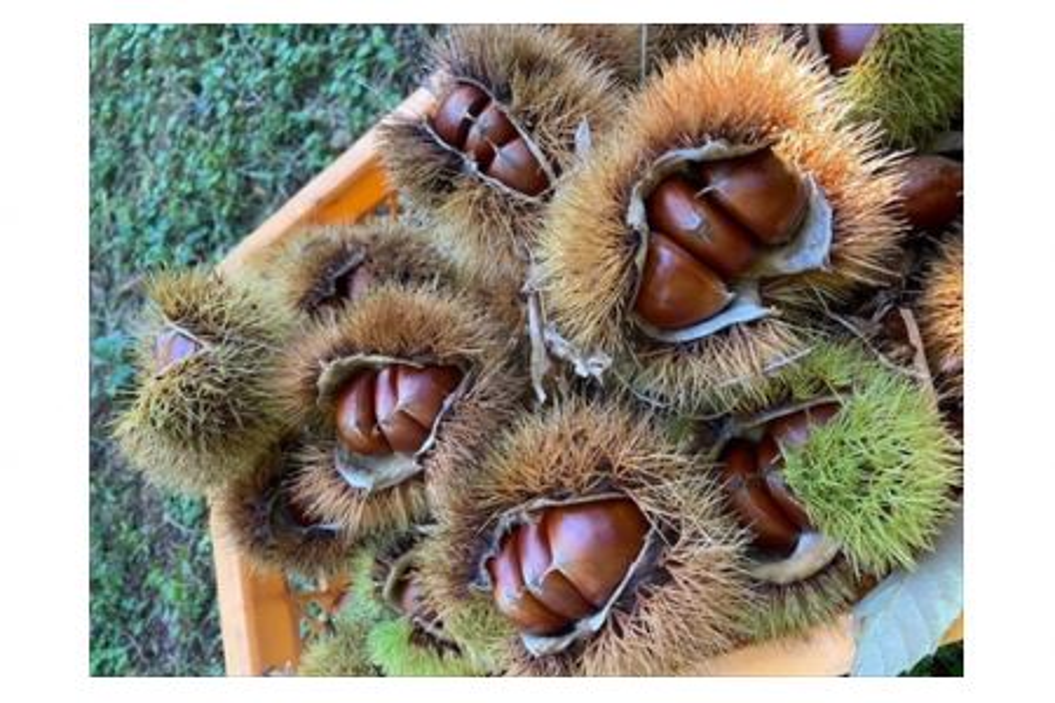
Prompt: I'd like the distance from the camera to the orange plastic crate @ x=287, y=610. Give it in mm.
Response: 695 millimeters

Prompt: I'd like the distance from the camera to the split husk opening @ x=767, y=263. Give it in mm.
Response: 490 millimeters

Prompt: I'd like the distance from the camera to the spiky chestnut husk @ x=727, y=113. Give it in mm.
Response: 472 millimeters

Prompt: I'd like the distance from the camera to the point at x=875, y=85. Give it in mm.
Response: 499 millimeters

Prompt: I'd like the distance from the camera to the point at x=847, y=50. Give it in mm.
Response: 522 millimeters

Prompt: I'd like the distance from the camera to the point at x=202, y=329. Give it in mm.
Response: 557 millimeters

